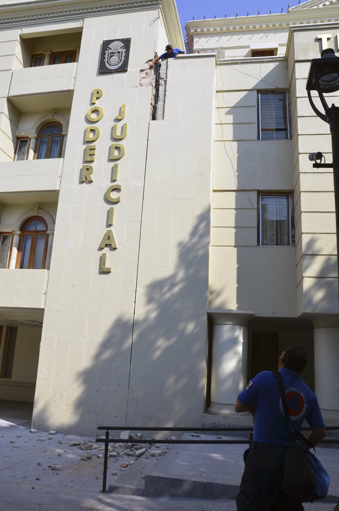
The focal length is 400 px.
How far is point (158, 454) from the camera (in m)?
8.15
